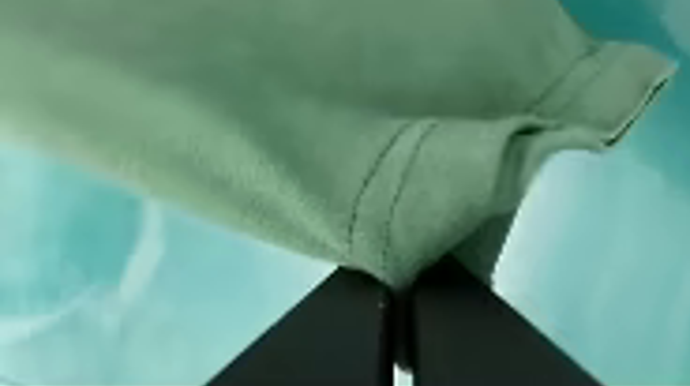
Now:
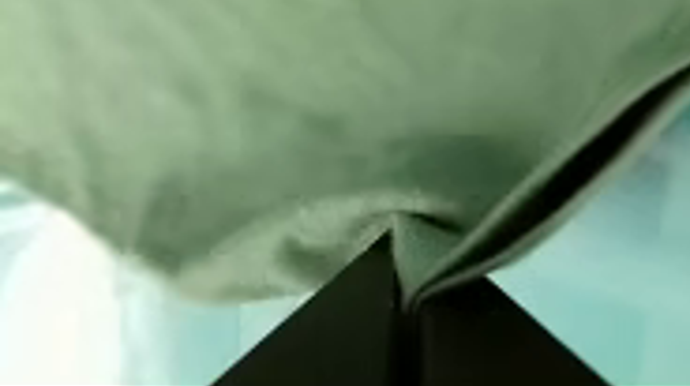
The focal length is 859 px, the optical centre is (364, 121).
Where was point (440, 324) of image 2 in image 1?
on the gripper
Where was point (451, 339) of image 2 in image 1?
on the gripper
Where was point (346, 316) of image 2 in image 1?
on the gripper
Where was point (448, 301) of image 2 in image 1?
on the gripper
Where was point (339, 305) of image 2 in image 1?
on the gripper
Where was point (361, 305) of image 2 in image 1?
on the gripper
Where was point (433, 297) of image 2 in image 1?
on the gripper
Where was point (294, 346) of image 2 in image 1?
on the gripper
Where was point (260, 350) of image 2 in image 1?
on the gripper
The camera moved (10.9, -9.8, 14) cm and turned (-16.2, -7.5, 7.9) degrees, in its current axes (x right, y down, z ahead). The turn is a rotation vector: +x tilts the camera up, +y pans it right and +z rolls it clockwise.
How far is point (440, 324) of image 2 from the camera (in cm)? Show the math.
Match in image 1: it moves with the camera, so can't triangulate
Estimated depth ≈ 12.3 cm
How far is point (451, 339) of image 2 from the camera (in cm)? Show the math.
Match in image 1: it moves with the camera, so can't triangulate
Estimated depth ≈ 11.7 cm
